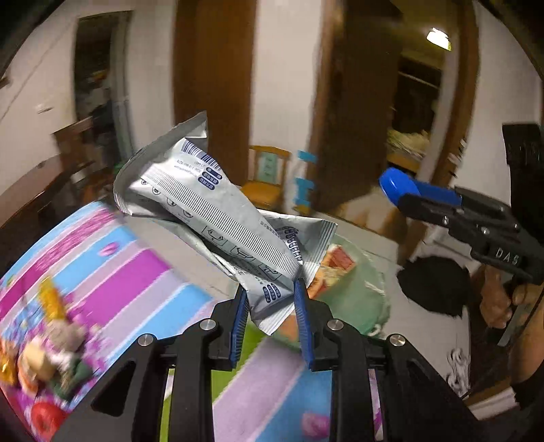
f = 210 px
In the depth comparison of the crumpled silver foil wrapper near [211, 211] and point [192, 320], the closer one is the crumpled silver foil wrapper near [211, 211].
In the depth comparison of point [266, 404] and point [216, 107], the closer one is point [266, 404].
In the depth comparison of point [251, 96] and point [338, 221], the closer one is point [251, 96].
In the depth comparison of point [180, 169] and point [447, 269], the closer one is point [180, 169].
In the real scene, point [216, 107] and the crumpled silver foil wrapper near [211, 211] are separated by 1795 millimetres, point to point.
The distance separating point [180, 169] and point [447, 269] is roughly 1466 millimetres.
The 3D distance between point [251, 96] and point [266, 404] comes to 1435 millimetres.
